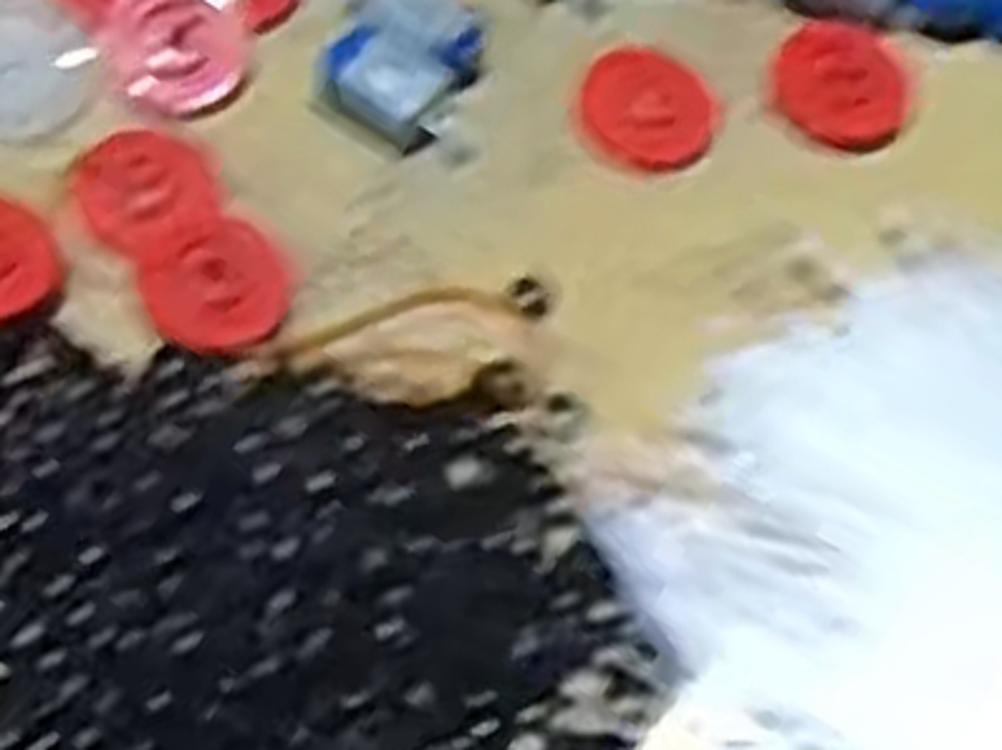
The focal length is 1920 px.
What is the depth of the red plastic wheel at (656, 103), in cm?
43.8
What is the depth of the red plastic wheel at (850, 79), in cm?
44.2
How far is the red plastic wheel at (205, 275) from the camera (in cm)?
40.4
